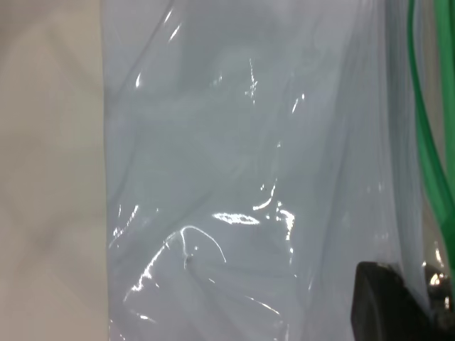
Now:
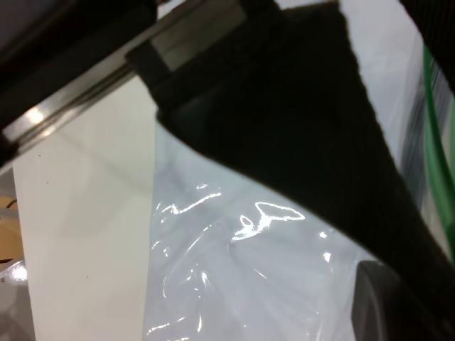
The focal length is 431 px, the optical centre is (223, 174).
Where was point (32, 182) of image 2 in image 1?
out of view
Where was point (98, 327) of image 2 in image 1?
out of view
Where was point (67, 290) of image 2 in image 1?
[12, 330]
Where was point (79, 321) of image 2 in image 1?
out of view
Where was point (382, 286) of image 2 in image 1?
on the gripper
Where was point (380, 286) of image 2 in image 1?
on the gripper
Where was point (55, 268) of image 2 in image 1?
out of view
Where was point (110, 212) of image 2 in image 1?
[46, 245]
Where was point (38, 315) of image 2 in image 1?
out of view
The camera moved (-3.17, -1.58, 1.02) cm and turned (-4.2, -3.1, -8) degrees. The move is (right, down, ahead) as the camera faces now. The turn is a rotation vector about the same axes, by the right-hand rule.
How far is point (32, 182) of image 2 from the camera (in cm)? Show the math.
Same point in image 1: out of view, so can't triangulate
Depth by eye ≈ 35.0 cm
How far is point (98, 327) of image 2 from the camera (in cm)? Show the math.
Same point in image 1: out of view, so can't triangulate
Depth by eye ≈ 28.3 cm
